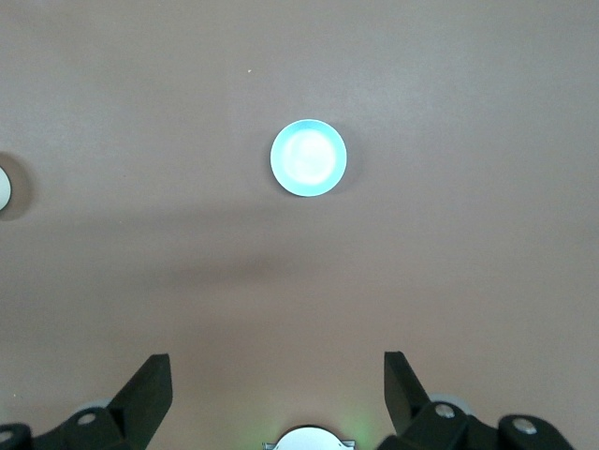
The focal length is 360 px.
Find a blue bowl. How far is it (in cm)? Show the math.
Pixel: (307, 157)
Endpoints: (308, 119), (308, 196)
Size in pixels = 196 − 119 = 77 px
Actual size ≈ 12.4 cm
Distance = focal length × actual size / size in pixels = 360 × 12.4 / 77 = 58.0 cm
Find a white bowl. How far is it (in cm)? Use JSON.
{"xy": [4, 187], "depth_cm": 62.1}
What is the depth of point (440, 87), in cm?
58.1
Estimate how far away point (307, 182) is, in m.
0.614
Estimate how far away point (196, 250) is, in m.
0.656
